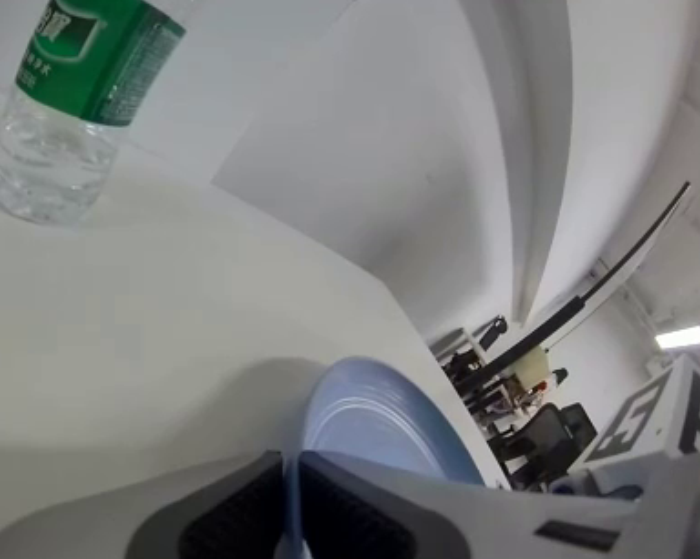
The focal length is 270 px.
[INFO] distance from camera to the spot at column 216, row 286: 7.9 in.
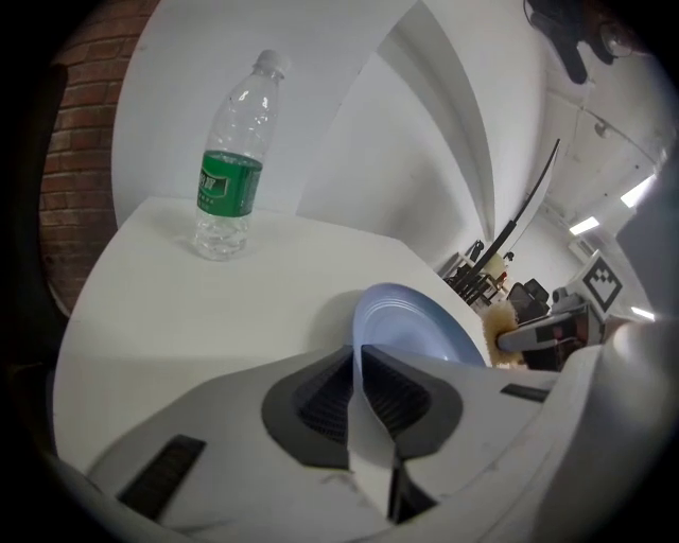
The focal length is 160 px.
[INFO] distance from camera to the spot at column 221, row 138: 4.1 in.
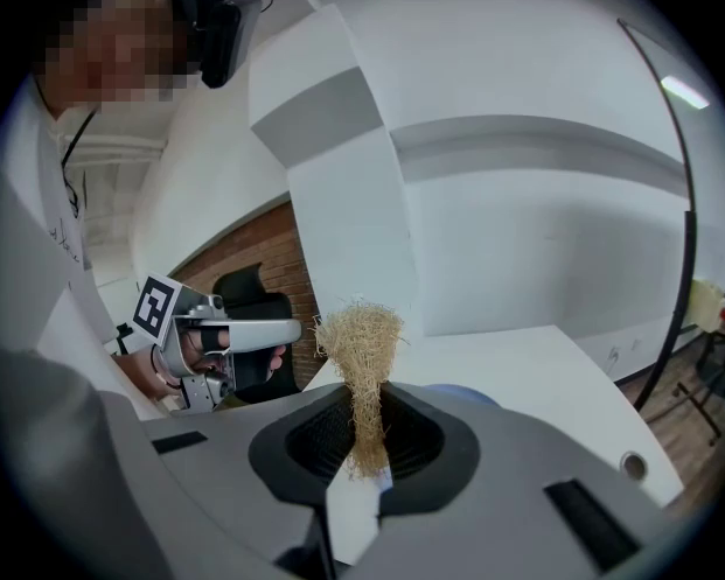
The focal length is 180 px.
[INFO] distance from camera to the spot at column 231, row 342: 6.0 in.
